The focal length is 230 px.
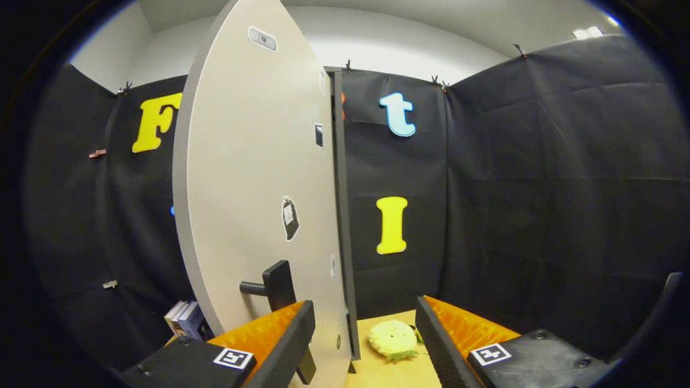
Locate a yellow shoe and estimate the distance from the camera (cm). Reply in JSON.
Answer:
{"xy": [393, 339], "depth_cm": 66.6}

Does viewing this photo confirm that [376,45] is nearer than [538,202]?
No

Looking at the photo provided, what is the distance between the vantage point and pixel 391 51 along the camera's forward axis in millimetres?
1136

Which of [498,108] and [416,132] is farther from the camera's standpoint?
[416,132]

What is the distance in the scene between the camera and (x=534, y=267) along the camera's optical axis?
70.0cm

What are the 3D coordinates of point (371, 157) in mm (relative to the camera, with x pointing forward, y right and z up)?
(1084, 122, 201)

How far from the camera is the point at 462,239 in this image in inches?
43.37

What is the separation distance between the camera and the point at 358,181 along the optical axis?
1.070m

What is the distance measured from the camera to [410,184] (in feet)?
3.692

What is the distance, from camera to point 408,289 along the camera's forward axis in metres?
1.125

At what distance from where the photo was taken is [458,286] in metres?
1.077

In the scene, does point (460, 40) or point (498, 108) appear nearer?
point (498, 108)

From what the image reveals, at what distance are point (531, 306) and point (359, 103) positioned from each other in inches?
54.56

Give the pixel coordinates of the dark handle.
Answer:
[278, 286]

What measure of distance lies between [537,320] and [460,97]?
1.367 m

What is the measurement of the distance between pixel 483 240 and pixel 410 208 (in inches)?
16.56

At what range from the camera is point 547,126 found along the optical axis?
627 mm

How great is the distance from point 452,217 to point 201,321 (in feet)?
4.137

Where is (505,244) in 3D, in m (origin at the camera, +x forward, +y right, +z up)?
(0.857, 0.733, -0.259)
